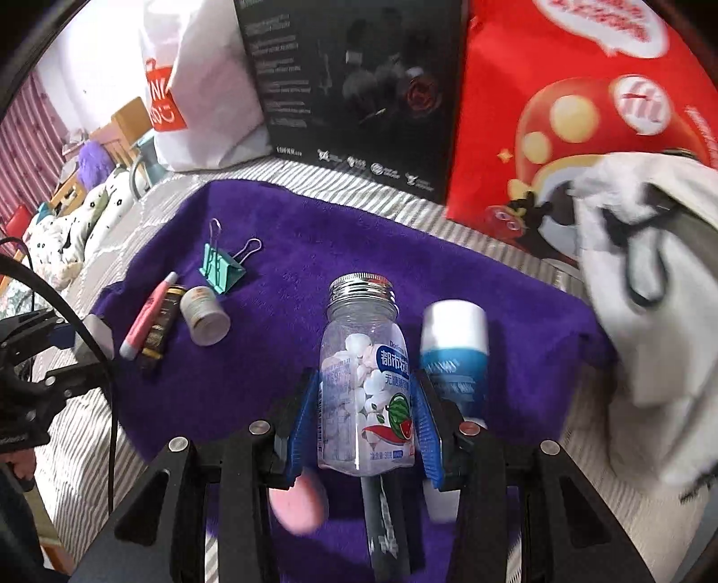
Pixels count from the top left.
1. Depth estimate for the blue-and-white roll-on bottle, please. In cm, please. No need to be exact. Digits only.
13
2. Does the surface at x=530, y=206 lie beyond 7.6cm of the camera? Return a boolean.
true
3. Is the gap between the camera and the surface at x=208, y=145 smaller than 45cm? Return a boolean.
true
